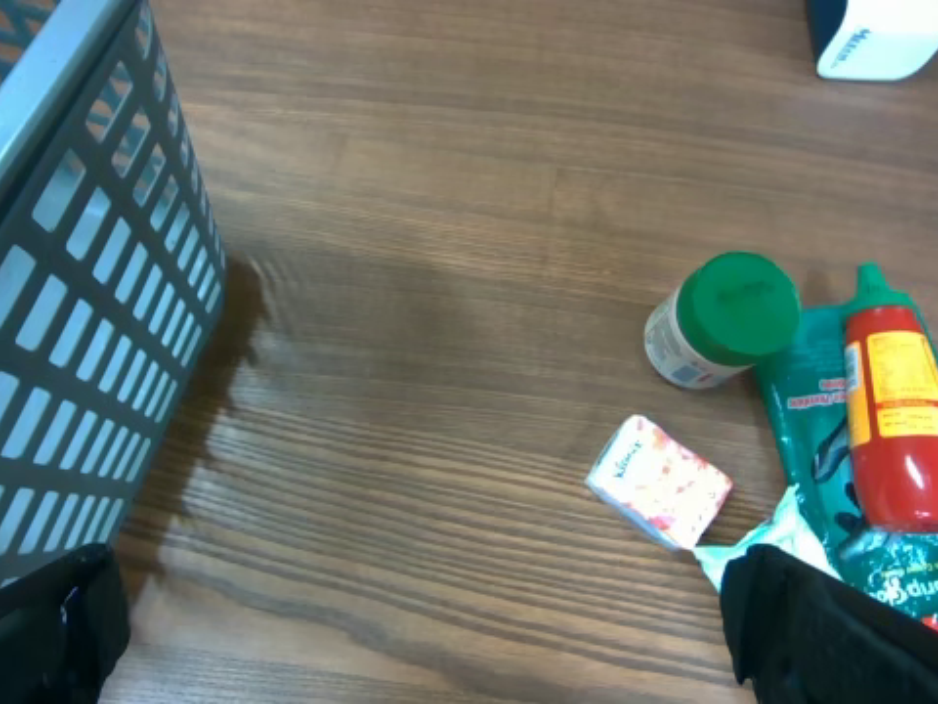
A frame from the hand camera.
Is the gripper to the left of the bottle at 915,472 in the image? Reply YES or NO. YES
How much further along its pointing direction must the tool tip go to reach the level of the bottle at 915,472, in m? 0.229m
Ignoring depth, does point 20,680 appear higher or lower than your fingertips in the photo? lower
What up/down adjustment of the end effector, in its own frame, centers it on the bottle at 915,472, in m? down by 0.152m
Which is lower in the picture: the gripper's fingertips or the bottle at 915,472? the gripper's fingertips
